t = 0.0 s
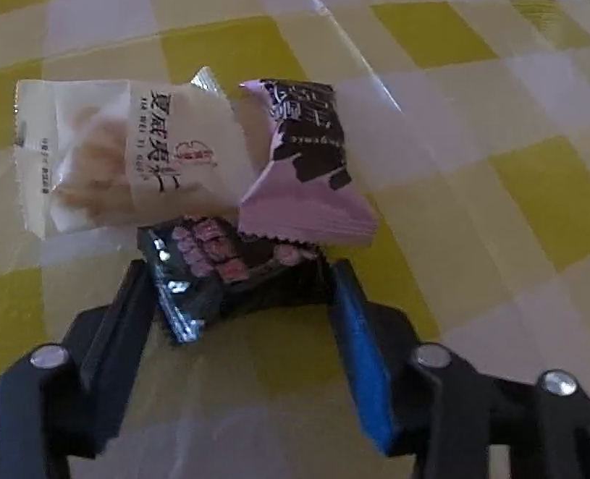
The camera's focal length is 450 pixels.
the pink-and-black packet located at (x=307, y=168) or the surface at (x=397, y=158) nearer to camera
In the comparison between the pink-and-black packet located at (x=307, y=168) and the surface at (x=397, y=158), the closer to the camera is the pink-and-black packet located at (x=307, y=168).
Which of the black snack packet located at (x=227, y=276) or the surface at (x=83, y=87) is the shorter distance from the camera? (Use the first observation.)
Between the black snack packet located at (x=227, y=276) and the surface at (x=83, y=87), the one closer to the camera is the black snack packet located at (x=227, y=276).
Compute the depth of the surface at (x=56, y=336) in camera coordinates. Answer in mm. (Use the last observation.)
The z-distance from the camera to the surface at (x=56, y=336) is 115 millimeters.
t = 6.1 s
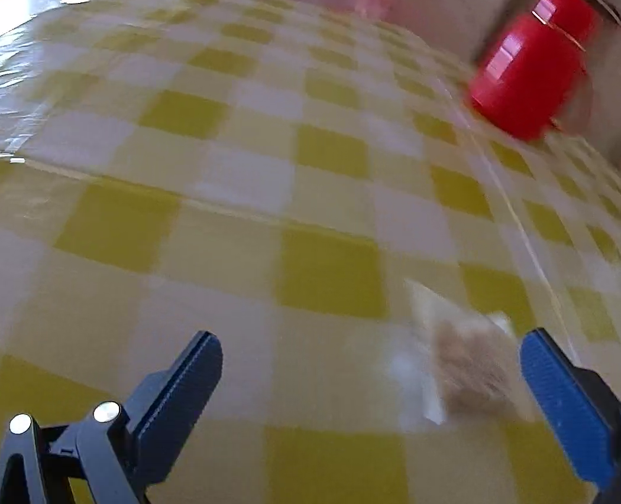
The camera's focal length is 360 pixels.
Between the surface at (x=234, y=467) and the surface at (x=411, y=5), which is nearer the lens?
Of the surface at (x=234, y=467) and the surface at (x=411, y=5), the one nearer the lens is the surface at (x=234, y=467).
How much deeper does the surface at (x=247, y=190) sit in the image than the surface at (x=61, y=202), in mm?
How much farther the surface at (x=247, y=190) is than the surface at (x=61, y=202) from the camera: 48 millimeters.
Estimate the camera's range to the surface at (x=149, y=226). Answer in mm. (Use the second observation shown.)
The distance from the camera to the surface at (x=149, y=226) comes out to 169 millimeters.
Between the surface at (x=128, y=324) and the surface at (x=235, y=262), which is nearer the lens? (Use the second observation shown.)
Of the surface at (x=235, y=262) and the surface at (x=128, y=324), the camera is closer to the surface at (x=128, y=324).
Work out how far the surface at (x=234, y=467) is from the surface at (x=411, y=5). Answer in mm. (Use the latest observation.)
The vector from the surface at (x=234, y=467) to the surface at (x=411, y=5) has a length of 1273 millimeters.
